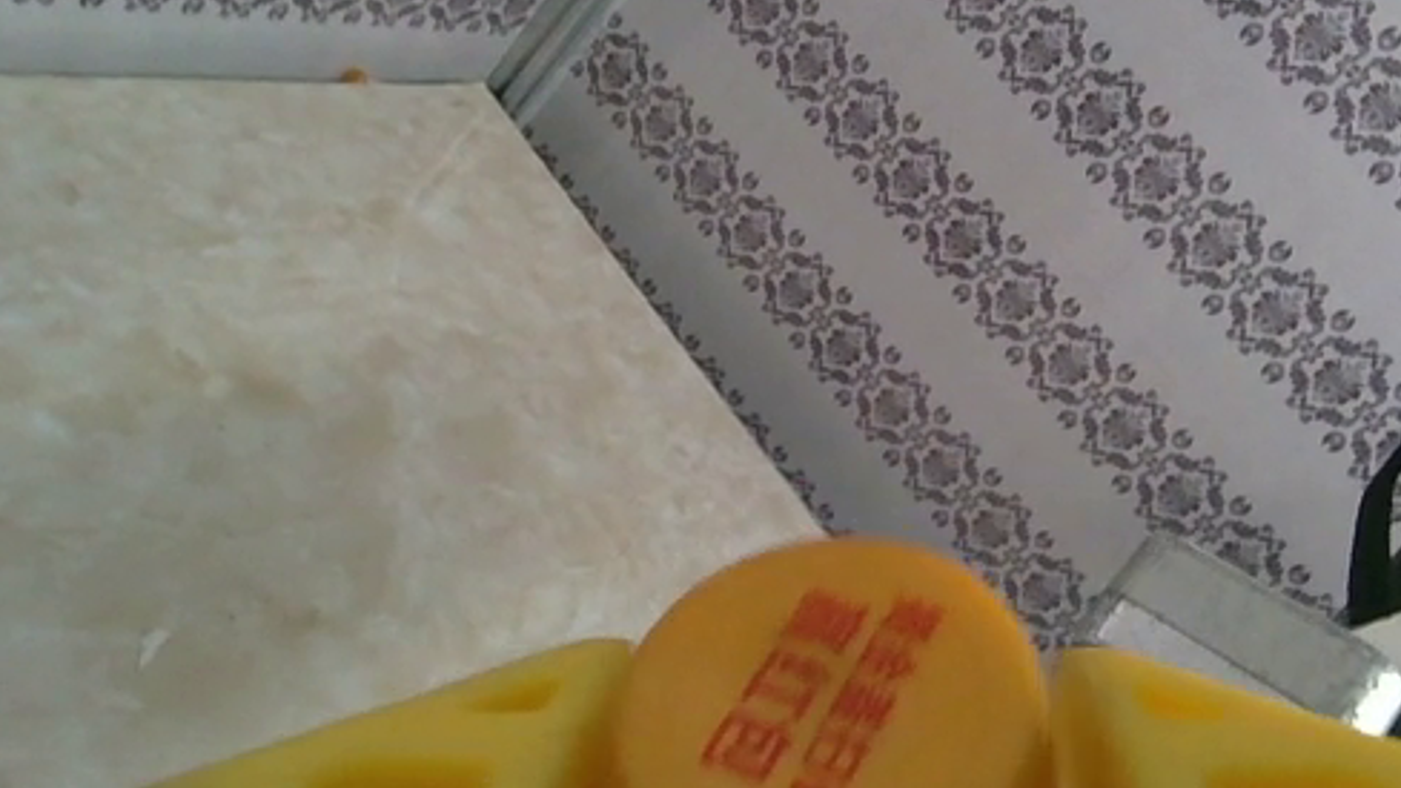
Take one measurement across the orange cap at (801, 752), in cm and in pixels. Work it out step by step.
True span ~ 2.9 cm
Endpoints: (617, 752), (1050, 752)
Apparent span = 1050 - 617 = 433 px
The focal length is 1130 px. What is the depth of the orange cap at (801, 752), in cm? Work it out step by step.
Distance from the camera = focal length * true span / apparent span = 1130 * 2.9 / 433 = 7.6 cm
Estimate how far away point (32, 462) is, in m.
0.472
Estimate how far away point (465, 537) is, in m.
0.603
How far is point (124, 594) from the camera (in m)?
0.463
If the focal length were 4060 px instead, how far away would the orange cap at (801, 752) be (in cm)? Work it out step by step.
Distance from the camera = focal length * true span / apparent span = 4060 * 2.9 / 433 = 27.2 cm
